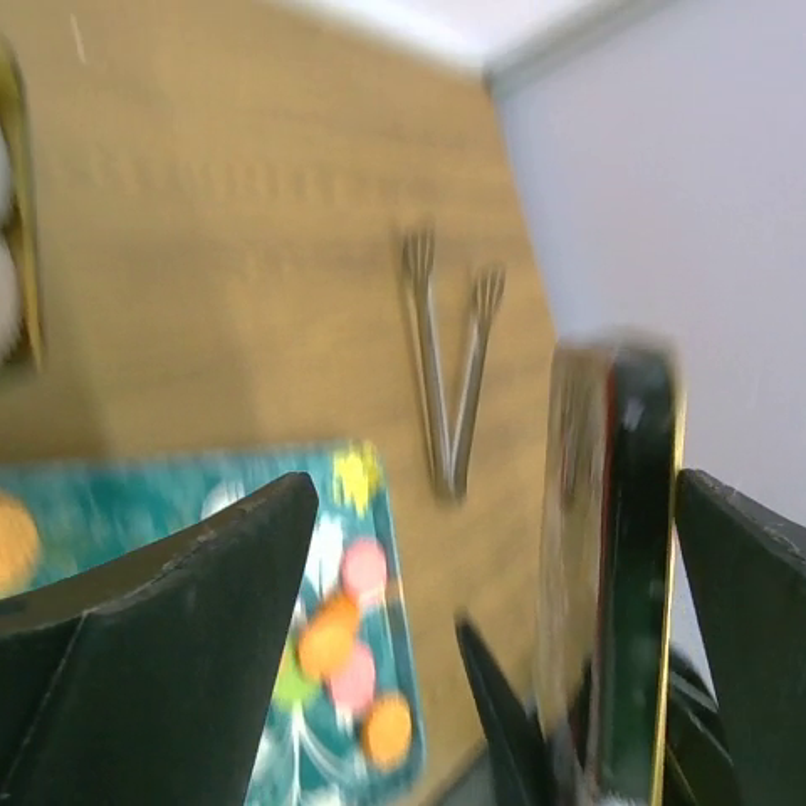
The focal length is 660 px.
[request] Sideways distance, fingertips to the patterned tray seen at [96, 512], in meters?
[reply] 0.23 meters to the left.
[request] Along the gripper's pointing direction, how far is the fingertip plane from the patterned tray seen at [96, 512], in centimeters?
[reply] 11 centimeters.
